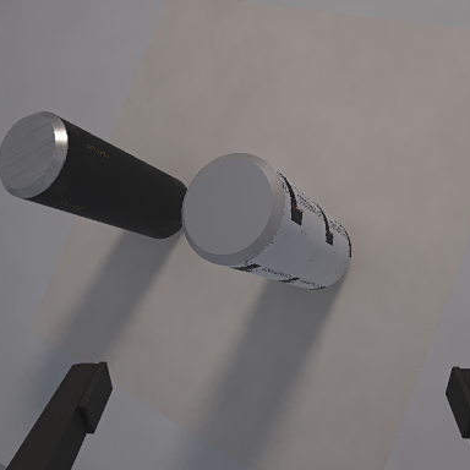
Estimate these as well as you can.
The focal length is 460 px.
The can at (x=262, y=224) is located 8 cm from the end effector's fingertips.
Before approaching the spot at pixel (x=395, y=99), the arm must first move 8 cm to the right and 2 cm up.
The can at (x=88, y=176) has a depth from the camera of 27 cm.
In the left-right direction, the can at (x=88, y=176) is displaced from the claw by 12 cm to the left.
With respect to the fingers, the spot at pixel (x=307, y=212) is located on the right.
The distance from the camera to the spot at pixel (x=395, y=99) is 33 cm.
